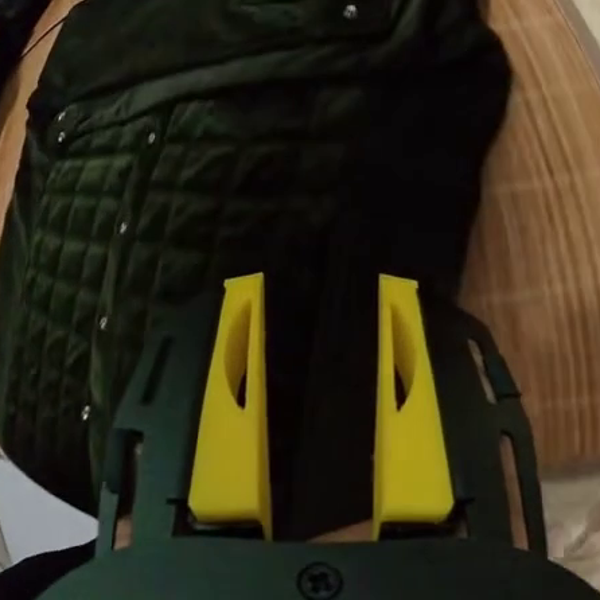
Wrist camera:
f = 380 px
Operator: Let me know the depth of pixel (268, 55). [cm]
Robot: 26.7
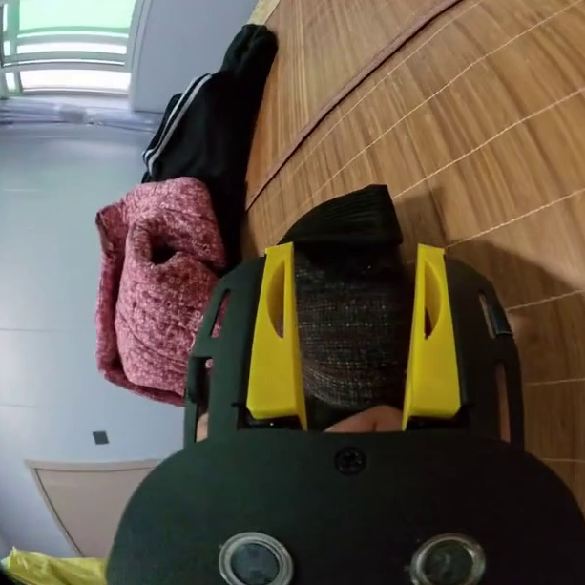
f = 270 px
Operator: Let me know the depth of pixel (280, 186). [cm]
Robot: 43.5
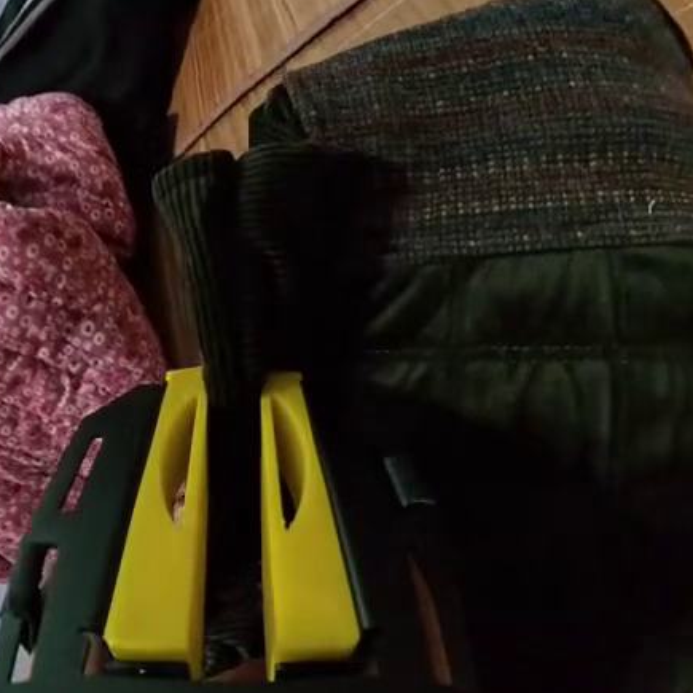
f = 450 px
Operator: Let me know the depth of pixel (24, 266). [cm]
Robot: 29.3
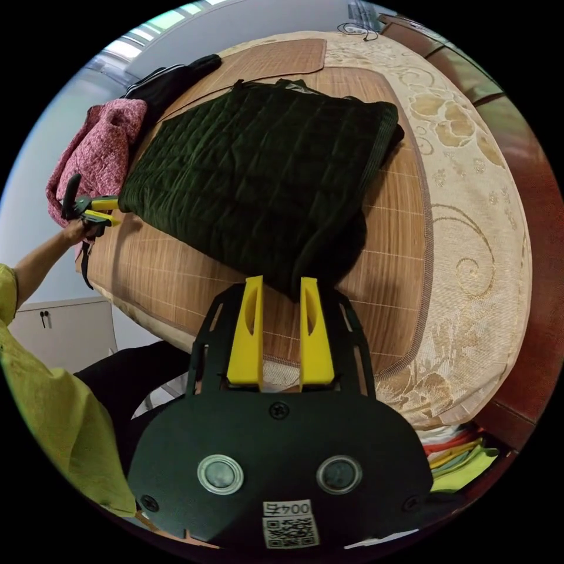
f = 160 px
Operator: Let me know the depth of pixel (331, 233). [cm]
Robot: 19.6
